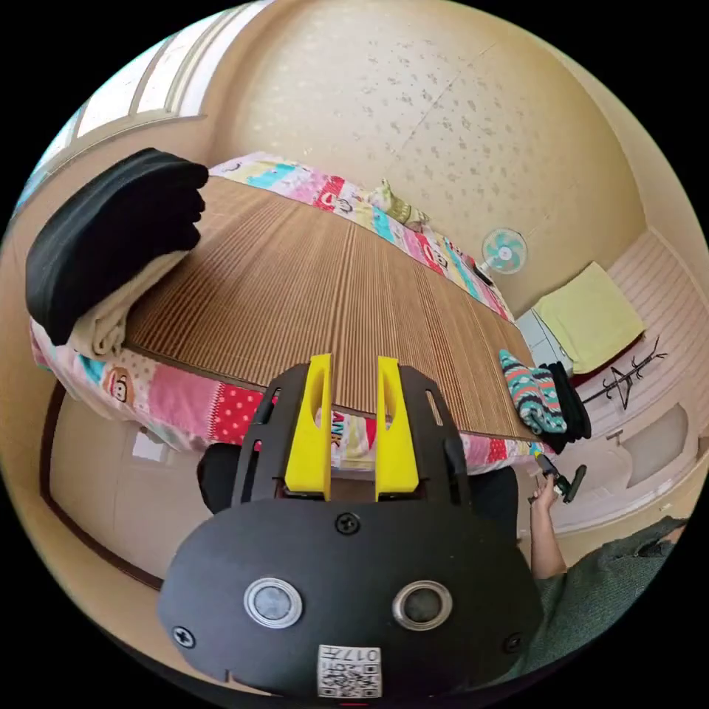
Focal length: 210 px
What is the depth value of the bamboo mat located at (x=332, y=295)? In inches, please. ~22.8 inches
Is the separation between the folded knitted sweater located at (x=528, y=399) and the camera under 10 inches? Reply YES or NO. NO
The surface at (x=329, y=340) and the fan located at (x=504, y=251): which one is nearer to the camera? the surface at (x=329, y=340)
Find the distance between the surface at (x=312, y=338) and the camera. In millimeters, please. ~473 millimeters
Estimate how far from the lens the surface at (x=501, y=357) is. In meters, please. ~0.946 meters
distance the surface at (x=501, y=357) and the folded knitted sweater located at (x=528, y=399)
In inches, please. ~11.2 inches
